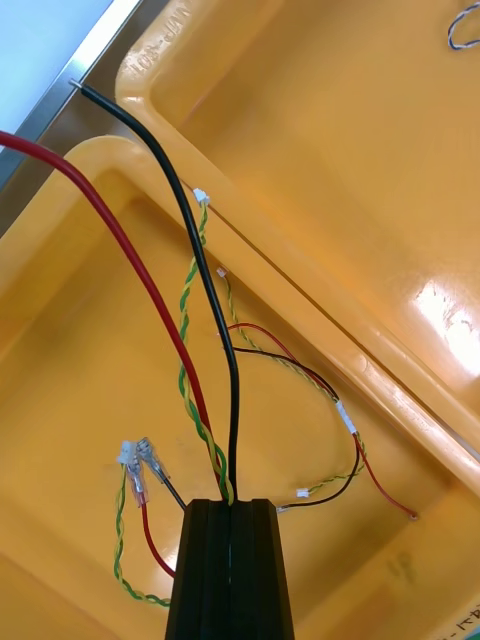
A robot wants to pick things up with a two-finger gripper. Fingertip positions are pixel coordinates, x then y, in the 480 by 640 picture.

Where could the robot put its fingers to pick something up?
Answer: [[136, 177], [186, 140]]

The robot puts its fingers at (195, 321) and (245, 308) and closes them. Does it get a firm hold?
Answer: Yes

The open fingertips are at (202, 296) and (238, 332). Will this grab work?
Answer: No

